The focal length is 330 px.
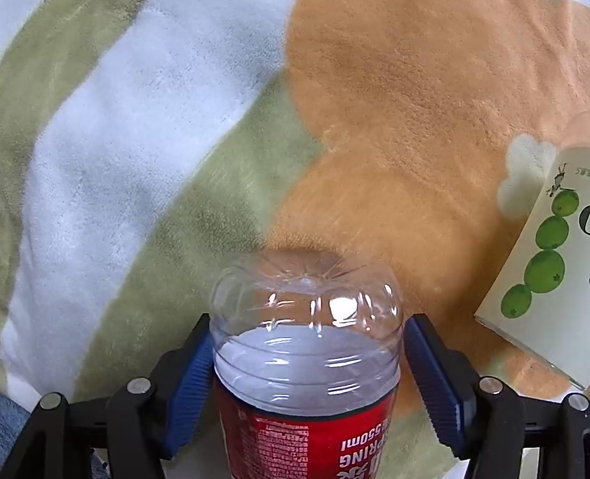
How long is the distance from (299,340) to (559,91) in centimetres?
16.5

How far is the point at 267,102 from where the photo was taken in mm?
109

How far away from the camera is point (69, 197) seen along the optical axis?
0.346 feet

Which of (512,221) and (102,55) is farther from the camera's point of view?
(512,221)

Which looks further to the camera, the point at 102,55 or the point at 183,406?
the point at 102,55

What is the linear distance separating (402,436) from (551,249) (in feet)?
0.382

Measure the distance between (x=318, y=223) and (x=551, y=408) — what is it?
10.0 centimetres

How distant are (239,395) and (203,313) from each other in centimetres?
4.6

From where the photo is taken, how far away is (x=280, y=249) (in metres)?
0.119

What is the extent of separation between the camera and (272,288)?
0.100m

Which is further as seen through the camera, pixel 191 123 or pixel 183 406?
pixel 191 123

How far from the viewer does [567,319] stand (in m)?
0.081

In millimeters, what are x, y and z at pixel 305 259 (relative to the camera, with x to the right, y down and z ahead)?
(4, 7, 117)

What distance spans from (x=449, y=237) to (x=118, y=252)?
0.131m

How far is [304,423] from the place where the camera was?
78mm

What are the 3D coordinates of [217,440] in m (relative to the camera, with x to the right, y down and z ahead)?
(-0.040, 0.101, 0.138)

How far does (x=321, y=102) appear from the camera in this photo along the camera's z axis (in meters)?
0.110

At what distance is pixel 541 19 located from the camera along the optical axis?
99 millimetres

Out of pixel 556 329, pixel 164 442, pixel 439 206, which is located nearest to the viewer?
pixel 164 442

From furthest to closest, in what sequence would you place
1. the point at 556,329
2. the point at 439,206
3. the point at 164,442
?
the point at 439,206 > the point at 556,329 > the point at 164,442

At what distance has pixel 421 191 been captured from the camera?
119mm

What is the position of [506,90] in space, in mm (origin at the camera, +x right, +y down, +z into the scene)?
(91, -65, 109)

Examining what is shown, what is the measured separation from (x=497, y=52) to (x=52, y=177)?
7.60 inches
